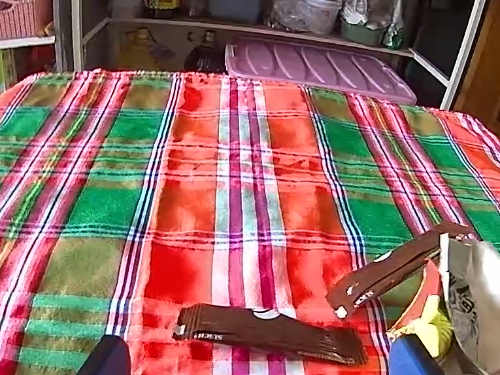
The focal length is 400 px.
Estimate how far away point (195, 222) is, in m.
0.248
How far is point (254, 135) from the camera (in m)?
0.333
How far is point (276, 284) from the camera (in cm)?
21.9
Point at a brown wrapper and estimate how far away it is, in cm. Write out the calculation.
Position in the image: (232, 326)
Endpoints: (178, 317), (361, 345)
Size in pixels = √((361 − 178)² + (345 − 317)²) = 185 px
Physical size ≈ 9.2 cm
Distance from the camera = focal length × physical size / size in pixels = 400 × 9.2 / 185 = 19.9 cm
